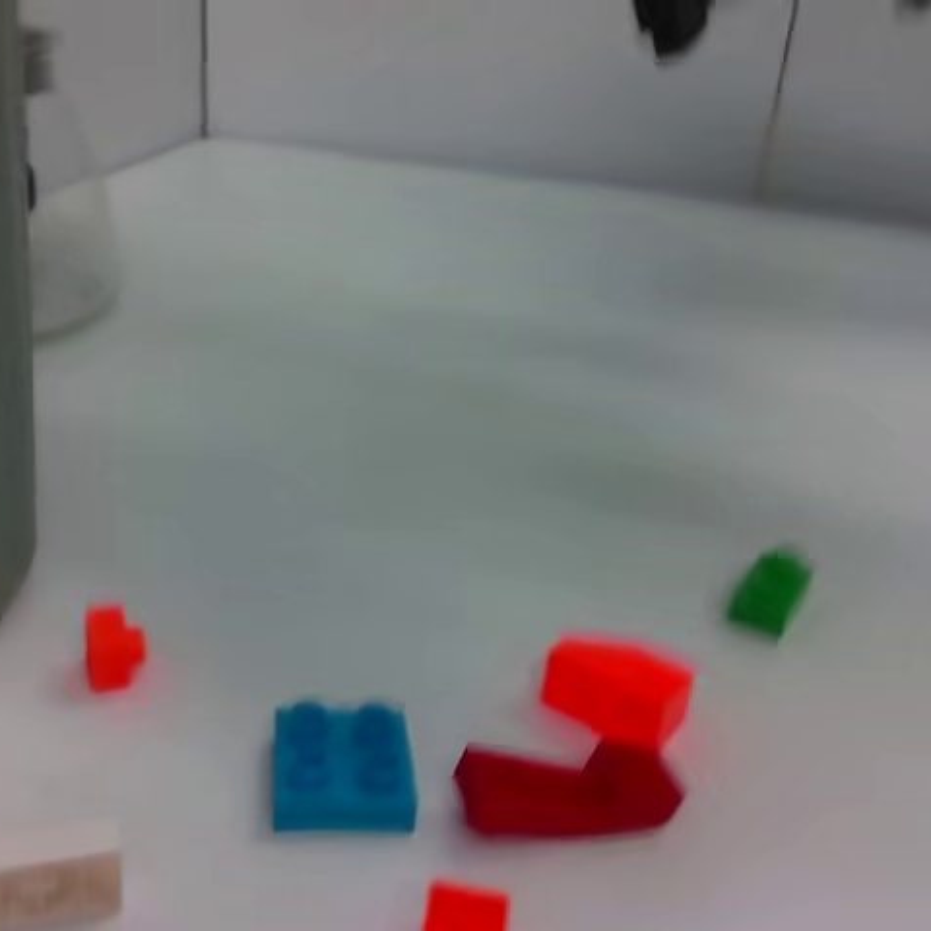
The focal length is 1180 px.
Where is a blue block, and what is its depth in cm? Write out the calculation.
Position in the image: (346, 776)
Endpoints: (274, 766), (412, 766)
Size in pixels = 412 - 274 = 138 px
Physical size ≈ 3.1 cm
Depth = focal length * physical size / size in pixels = 1180 * 3.1 / 138 = 26.5 cm
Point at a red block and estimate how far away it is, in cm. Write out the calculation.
Position in the image: (617, 687)
Endpoints: (546, 677), (686, 705)
Size in pixels = sqrt((686 - 546)^2 + (705 - 677)^2) = 143 px
Physical size ≈ 3.4 cm
Depth = focal length * physical size / size in pixels = 1180 * 3.4 / 143 = 28.1 cm
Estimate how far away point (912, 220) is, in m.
0.769
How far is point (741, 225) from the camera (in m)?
0.738
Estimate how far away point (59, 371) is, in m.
0.478
